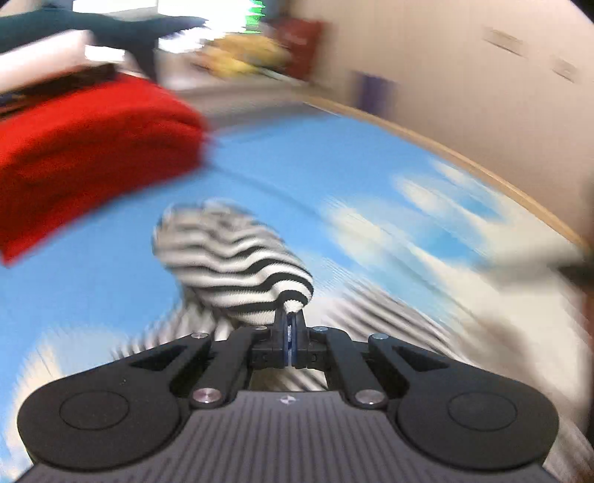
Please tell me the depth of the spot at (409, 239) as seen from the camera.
0.517 m

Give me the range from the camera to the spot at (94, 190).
0.456 m

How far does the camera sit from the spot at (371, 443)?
0.044 m

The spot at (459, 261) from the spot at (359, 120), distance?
0.935 m

